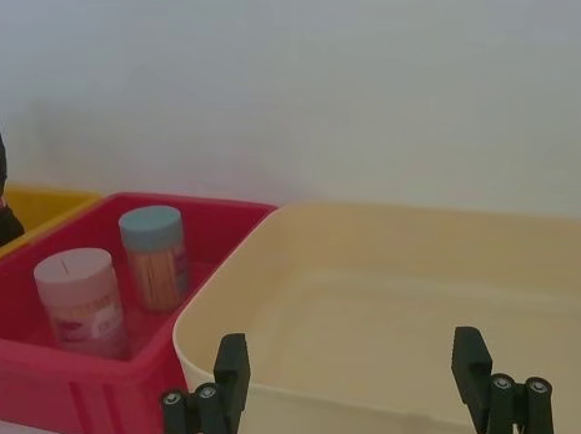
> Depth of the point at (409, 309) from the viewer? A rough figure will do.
0.41 m.
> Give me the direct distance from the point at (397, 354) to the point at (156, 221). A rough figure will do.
0.21 m.
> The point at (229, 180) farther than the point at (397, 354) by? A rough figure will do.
0.13 m.
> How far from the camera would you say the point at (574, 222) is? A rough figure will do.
0.39 m.
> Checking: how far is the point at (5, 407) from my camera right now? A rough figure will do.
0.31 m.
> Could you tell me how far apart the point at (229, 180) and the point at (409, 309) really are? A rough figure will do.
0.22 m.
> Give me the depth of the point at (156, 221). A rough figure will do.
0.39 m.
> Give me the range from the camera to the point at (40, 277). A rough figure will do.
0.32 m.
